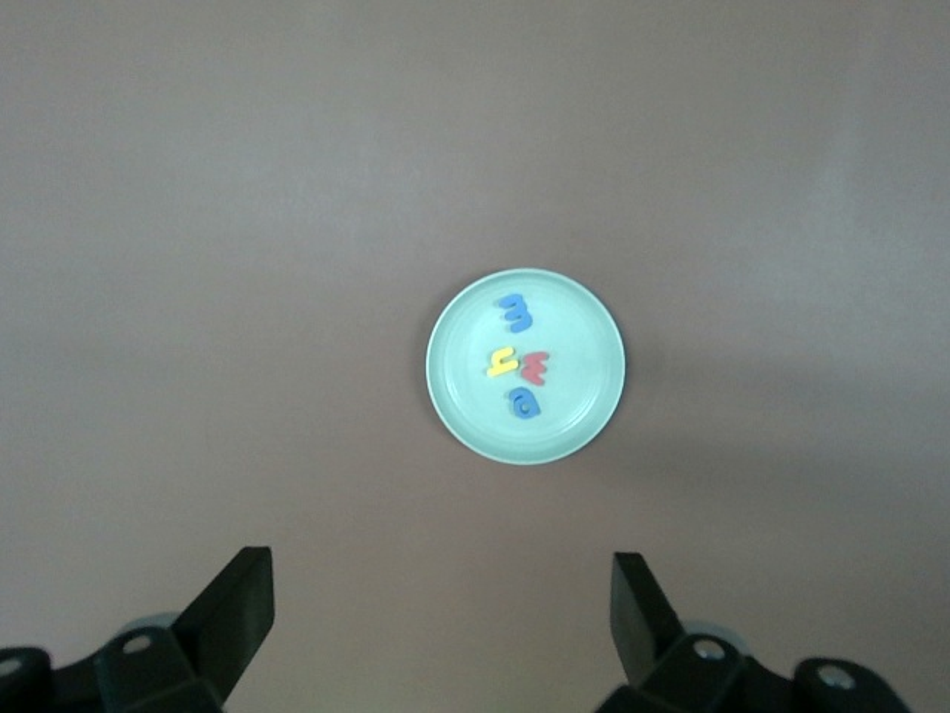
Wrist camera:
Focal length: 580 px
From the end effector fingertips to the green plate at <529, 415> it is 44.6 cm.
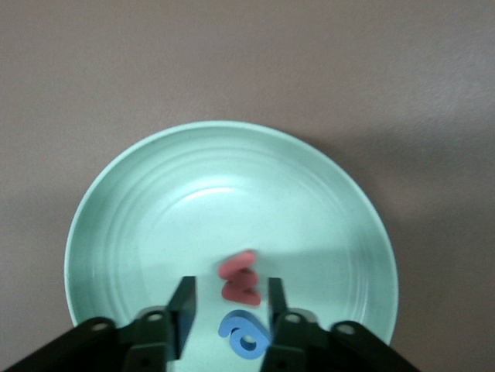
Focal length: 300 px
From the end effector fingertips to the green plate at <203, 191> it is 7.0 cm.
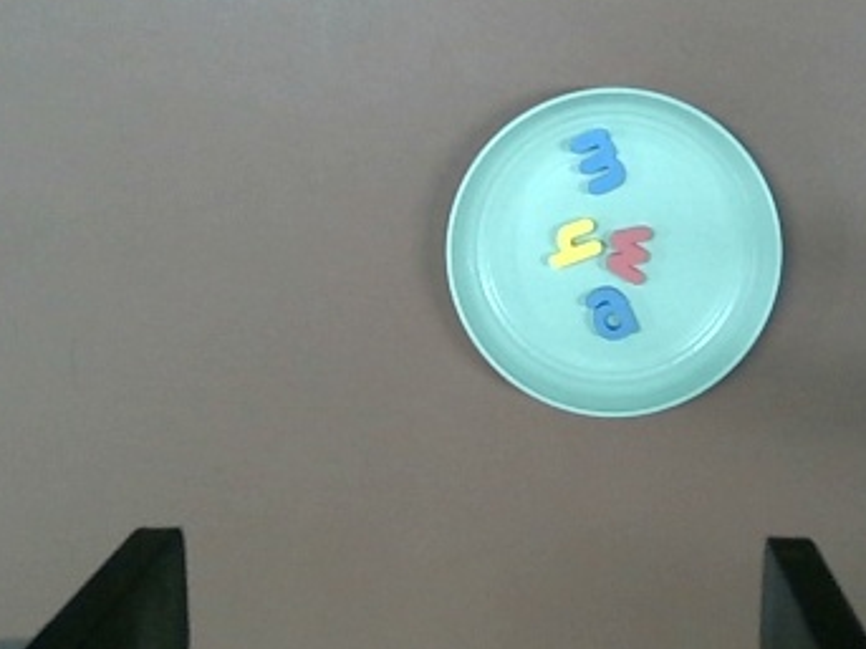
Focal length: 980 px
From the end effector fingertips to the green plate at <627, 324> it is 44.9 cm.
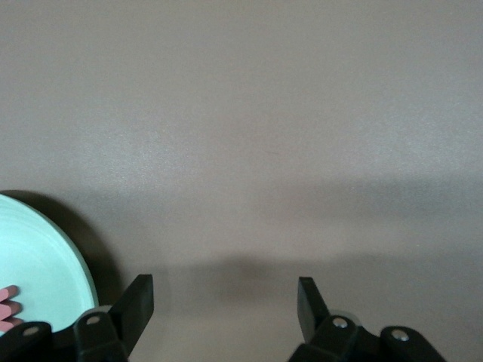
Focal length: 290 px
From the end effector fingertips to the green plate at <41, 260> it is 16.6 cm.
